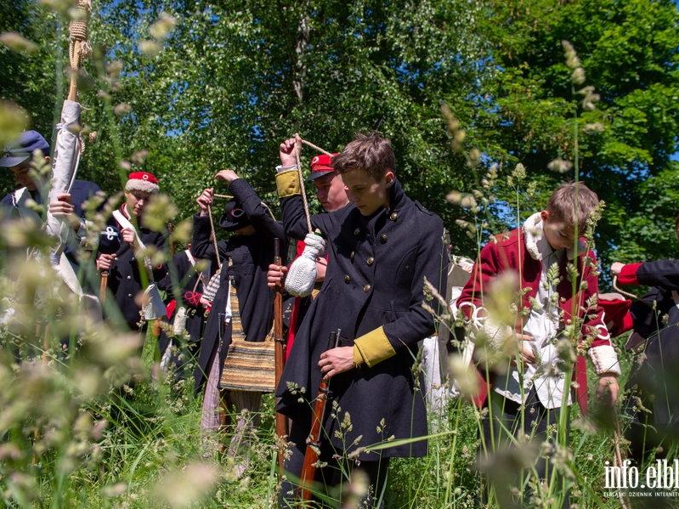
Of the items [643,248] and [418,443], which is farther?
[643,248]

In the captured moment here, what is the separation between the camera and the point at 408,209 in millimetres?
2246

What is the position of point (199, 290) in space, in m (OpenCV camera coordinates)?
(-1.29, 0.33, 5.11)

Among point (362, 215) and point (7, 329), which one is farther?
point (362, 215)

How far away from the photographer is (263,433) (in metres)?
3.04

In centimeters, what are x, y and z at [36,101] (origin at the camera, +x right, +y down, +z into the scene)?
(-414, -209, 765)

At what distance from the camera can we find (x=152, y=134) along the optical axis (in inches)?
418

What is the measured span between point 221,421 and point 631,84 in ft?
67.0

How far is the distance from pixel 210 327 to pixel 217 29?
1049cm

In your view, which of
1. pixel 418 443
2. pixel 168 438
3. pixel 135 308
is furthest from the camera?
pixel 135 308

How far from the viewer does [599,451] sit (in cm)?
231

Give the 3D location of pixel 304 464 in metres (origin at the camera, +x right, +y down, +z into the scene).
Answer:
(-0.13, 0.76, 1.99)

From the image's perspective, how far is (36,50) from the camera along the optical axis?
81 centimetres

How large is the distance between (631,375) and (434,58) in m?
11.8

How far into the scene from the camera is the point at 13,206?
80.8 inches

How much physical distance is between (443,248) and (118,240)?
2156mm

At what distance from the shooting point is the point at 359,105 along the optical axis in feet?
41.3

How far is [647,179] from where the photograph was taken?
19.0 meters

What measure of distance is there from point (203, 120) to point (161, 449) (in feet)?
41.6

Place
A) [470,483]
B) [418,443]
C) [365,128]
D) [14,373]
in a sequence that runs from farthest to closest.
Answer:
[365,128] > [470,483] > [418,443] > [14,373]

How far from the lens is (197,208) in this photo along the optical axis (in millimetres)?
13840

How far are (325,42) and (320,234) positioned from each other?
11.7 meters

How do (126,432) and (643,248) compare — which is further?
(643,248)
